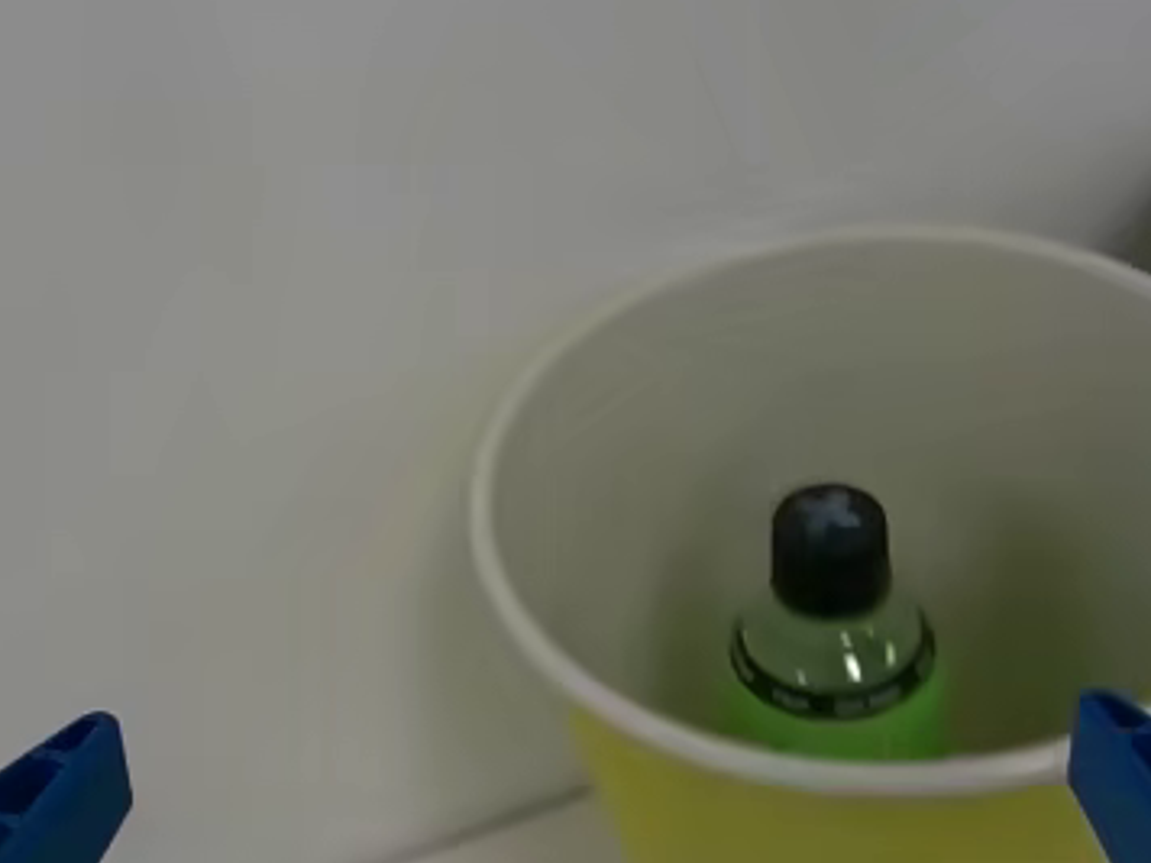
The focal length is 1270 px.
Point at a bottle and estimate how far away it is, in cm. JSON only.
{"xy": [832, 648], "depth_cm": 35.0}
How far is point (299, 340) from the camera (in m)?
0.372
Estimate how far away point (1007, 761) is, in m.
0.245
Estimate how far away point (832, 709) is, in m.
0.351
